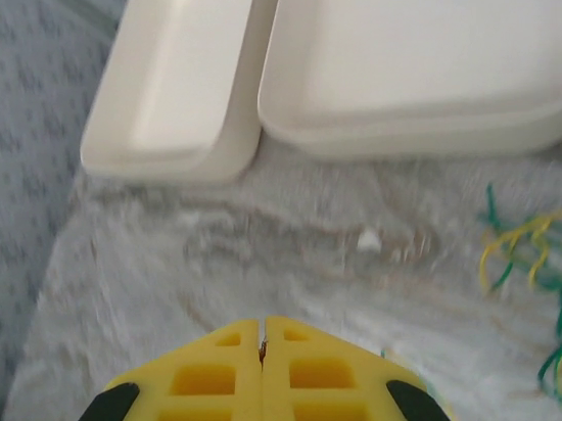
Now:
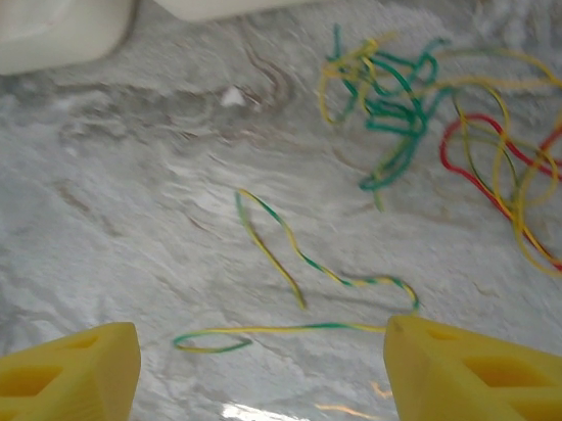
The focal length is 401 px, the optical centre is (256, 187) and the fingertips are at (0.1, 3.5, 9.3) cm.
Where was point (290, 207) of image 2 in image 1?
[441, 373]
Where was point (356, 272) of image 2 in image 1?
out of view
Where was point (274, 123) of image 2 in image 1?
[417, 274]
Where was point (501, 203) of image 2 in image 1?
out of view
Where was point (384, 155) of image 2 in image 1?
[555, 336]
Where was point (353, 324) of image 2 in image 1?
out of view
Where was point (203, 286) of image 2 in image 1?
out of view
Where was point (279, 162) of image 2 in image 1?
[425, 320]
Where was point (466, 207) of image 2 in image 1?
out of view
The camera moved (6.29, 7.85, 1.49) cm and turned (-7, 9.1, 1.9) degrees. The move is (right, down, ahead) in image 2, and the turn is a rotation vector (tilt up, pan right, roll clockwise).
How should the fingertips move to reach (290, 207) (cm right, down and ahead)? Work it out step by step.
Same point in image 1: (441, 373)
Lens distortion: small
Corrected for the turn = (441, 373) rotated by (7, -9.1, -1.9) degrees = (367, 303)
Disparity in y = 303 − 207 = 96 px
Pixels from centre = 303 − 187 = 116 px
Depth = (focal length × move down − pixels from centre × move ahead) / disparity = (401 × 7.85 − 116 × 1.49) / 96 = (3147.85 − 172.84) / 96 = 2975.01 / 96 = 31.0 cm
Right of the camera = (x − centre x) × depth / focal length = (290 − 256) × 31.0 / 401 = 2.6 cm
Down from the camera = (y − centre y) × depth / focal length = (207 − 187) × 31.0 / 401 = 1.5 cm
Offset = (right, down, depth) − fingertips = (2.6, 1.5, 31.0) − (0.1, 3.5, 9.3) = (2.5, -2.0, 21.7) cm
Would closing now pinch that exact spot? no
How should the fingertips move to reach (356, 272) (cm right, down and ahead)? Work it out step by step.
Same point in image 1: out of view, so can't triangulate
Depth ≈ 26.9 cm
Right of the camera = (x − centre x) × depth / focal length = (356 − 256) × 26.9 / 401 = 6.7 cm
Down from the camera = (y − centre y) × depth / focal length = (272 − 187) × 26.9 / 401 = 5.7 cm
Offset = (right, down, depth) − fingertips = (6.7, 5.7, 26.9) − (0.1, 3.5, 9.3) = (6.6, 2.2, 17.6) cm
Would closing now pinch that exact spot? no
